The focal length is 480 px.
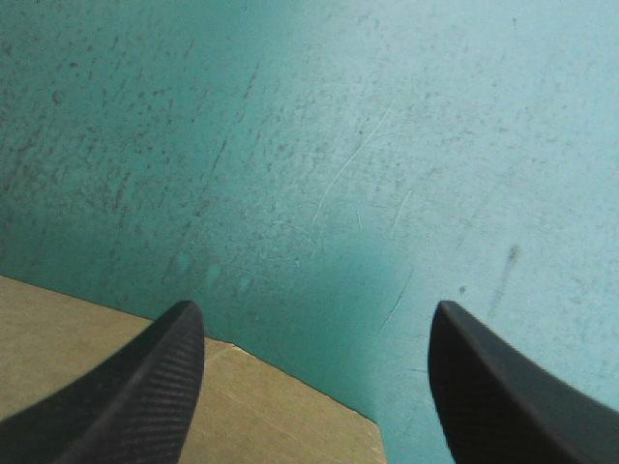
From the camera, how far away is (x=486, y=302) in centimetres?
29.0

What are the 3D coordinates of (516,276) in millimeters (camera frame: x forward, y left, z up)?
(290, -126, -41)

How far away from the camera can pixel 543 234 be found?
0.951ft

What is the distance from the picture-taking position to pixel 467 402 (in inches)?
3.81

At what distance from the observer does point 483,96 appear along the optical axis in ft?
0.977

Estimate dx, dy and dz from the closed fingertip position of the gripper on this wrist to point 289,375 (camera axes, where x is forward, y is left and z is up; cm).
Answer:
(17.3, 1.3, -7.0)

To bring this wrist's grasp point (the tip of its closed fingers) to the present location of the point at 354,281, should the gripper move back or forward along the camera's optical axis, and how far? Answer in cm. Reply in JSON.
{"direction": "forward", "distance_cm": 17.5}

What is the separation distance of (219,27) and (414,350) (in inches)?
9.48

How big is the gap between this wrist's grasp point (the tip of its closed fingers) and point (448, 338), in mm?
34

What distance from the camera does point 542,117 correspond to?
294 millimetres

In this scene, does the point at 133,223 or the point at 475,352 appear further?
the point at 133,223

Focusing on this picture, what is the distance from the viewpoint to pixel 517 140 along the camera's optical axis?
29.4 cm

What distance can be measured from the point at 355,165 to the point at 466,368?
215 millimetres

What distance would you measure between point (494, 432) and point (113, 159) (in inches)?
11.44

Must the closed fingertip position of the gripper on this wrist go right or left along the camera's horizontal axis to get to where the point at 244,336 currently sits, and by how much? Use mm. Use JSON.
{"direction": "left", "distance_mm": 42}

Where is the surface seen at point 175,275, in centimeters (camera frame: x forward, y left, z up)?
(30.7, 8.5, -4.3)

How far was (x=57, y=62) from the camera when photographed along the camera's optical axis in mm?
323

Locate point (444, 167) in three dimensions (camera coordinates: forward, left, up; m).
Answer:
(0.297, -0.084, 0.026)

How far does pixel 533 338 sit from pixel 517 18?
196 millimetres

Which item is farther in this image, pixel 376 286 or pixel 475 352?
pixel 376 286

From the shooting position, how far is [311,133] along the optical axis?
0.306 m

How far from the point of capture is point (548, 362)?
28.6 cm

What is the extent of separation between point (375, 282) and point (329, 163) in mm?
80

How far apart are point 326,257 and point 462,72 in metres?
0.143
